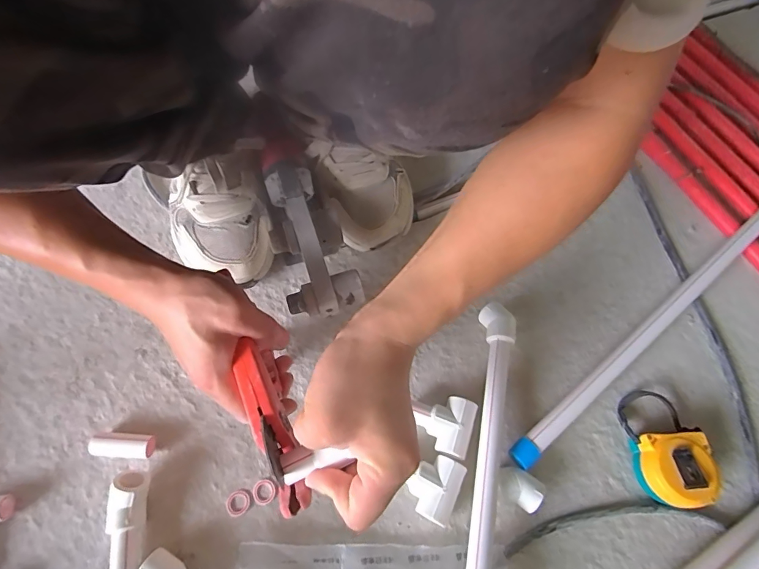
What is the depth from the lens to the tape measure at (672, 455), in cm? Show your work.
Opposite edges: (644, 389), (688, 509)
Real span across the view ≈ 12.3 cm
Span in pixels = sqrt((688 - 644)^2 + (509 - 389)^2) = 128 px
Focal length ≈ 410 px
Depth = focal length * real span / span in pixels = 410 * 12.3 / 128 = 39.4 cm
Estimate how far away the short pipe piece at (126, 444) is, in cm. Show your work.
Opposite edges: (88, 443), (155, 447)
Real span across the view ≈ 6.4 cm
Span in pixels = sqrt((155 - 88)^2 + (447 - 443)^2) = 67 px
Depth = focal length * real span / span in pixels = 410 * 6.4 / 67 = 39.2 cm
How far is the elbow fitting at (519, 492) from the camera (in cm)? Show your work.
Opposite edges: (499, 473), (543, 501)
Real span across the view ≈ 4.8 cm
Span in pixels = sqrt((543 - 499)^2 + (501 - 473)^2) = 52 px
Depth = focal length * real span / span in pixels = 410 * 4.8 / 52 = 37.8 cm
